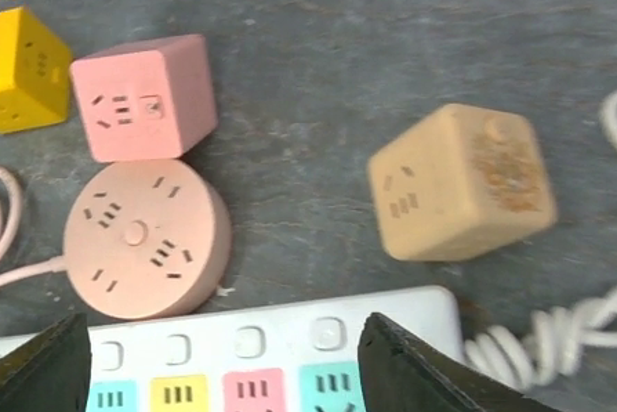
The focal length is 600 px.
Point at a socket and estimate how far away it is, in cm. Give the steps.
Location: (149, 231)
Opposite edges: (63, 244), (231, 234)
Apparent size = √((231 - 63)² + (244 - 234)²) = 168 px
Physical size ≈ 10.5 cm
Depth = focal length · physical size / apparent size = 600 · 10.5 / 168 = 37.5 cm
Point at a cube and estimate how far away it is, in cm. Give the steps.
Location: (463, 197)
Opposite edges: (374, 207), (540, 156)
Apparent size = √((540 - 374)² + (207 - 156)²) = 174 px
Physical size ≈ 7.6 cm
Depth = focal length · physical size / apparent size = 600 · 7.6 / 174 = 26.2 cm
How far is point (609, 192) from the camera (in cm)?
29.6
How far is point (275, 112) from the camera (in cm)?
37.0
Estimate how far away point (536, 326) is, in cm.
26.9
